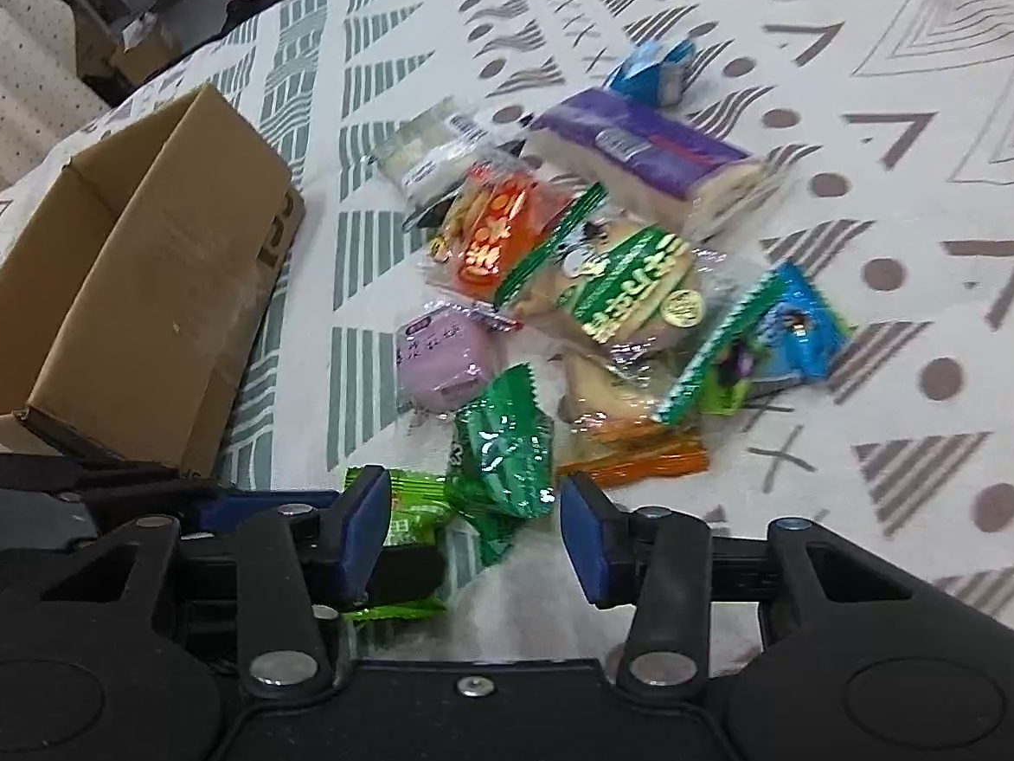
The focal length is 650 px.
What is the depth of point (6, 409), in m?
0.31
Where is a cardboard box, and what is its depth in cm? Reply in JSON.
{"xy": [112, 328], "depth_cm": 23.6}
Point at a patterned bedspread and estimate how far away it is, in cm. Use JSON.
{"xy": [891, 39], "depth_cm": 25.8}
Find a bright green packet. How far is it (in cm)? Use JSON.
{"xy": [502, 437], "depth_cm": 19.7}
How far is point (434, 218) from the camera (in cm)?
31.5
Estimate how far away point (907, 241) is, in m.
0.21
